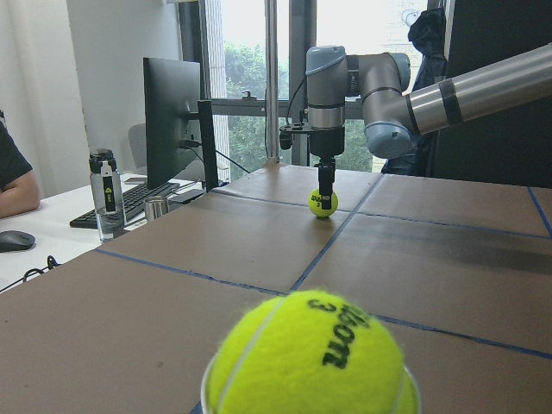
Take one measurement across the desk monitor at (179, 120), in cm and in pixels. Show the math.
True size ≈ 30.7 cm
Opposite edges: (177, 61), (182, 169)
Size in pixels = √((182 − 177)² + (169 − 61)²) = 108 px
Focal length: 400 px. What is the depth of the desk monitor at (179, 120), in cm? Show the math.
Depth = focal length × true size ÷ size in pixels = 400 × 30.7 ÷ 108 = 113.7 cm
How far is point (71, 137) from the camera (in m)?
2.24
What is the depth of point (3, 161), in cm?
123.3
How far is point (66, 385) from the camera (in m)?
0.43
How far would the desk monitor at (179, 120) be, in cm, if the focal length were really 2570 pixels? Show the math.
Depth = focal length × true size ÷ size in pixels = 2570 × 30.7 ÷ 108 = 730.5 cm
